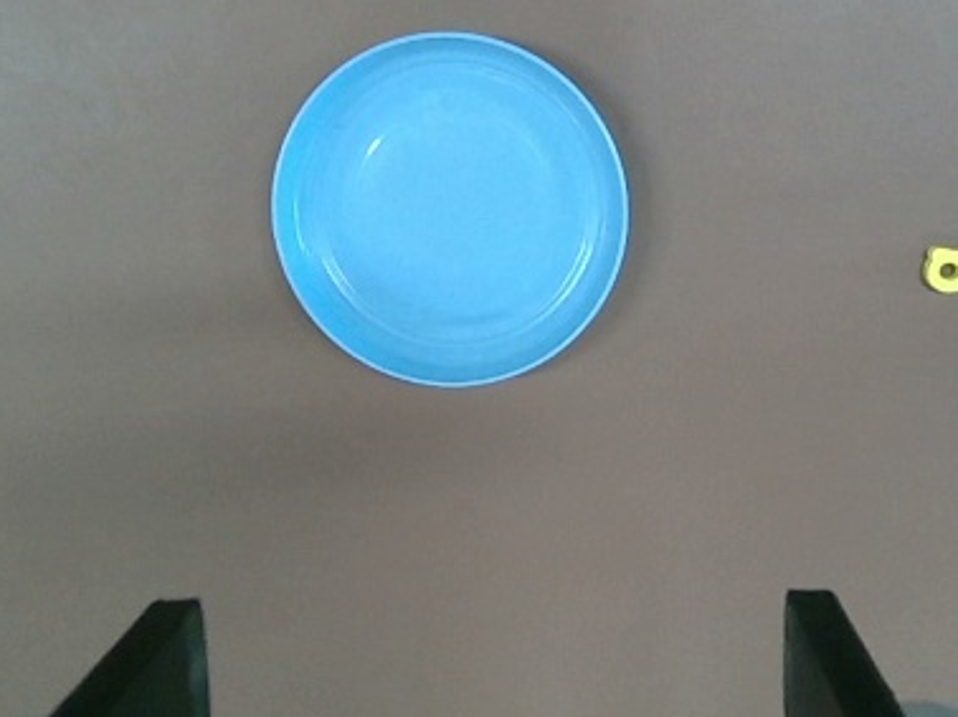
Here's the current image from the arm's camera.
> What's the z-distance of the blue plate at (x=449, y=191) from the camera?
56.0 cm
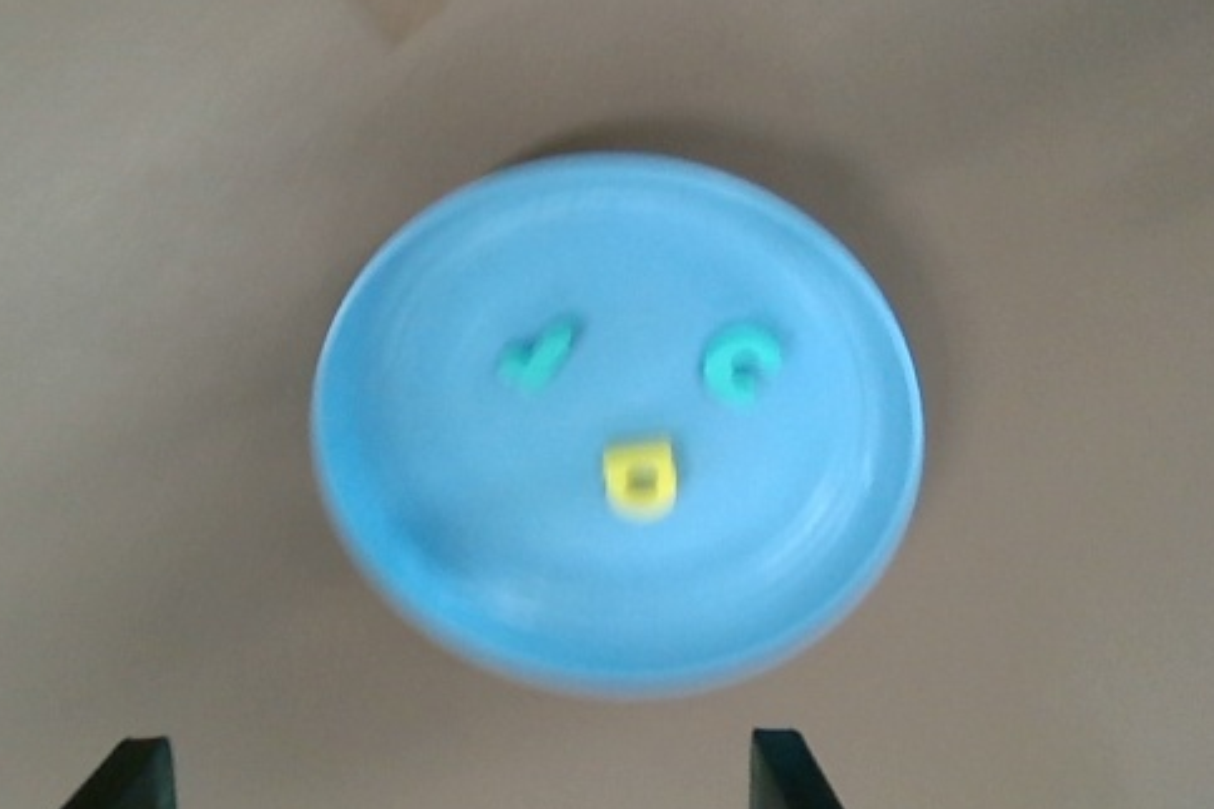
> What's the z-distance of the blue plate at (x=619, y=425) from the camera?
33.2 cm
